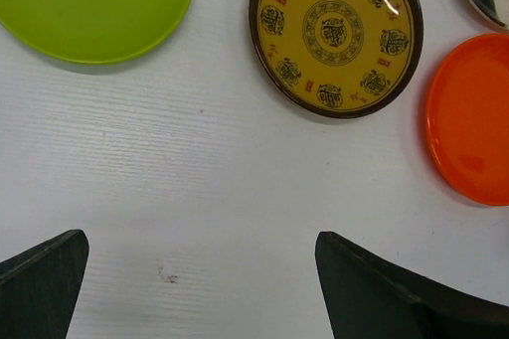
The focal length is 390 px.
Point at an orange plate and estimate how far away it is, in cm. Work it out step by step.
Pixel: (481, 117)
Edges: (482, 36), (482, 203)
Size in pixels = 203 − 36 = 167 px
Actual size ≈ 14.4 cm
Depth = focal length × actual size ÷ size in pixels = 390 × 14.4 ÷ 167 = 33.6 cm
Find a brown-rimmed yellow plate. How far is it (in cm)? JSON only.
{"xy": [335, 16], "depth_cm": 31.7}
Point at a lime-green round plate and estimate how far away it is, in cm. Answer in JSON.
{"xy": [85, 6], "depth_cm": 27.7}
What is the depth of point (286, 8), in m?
0.308
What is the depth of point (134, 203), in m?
0.290
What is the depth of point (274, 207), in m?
0.311
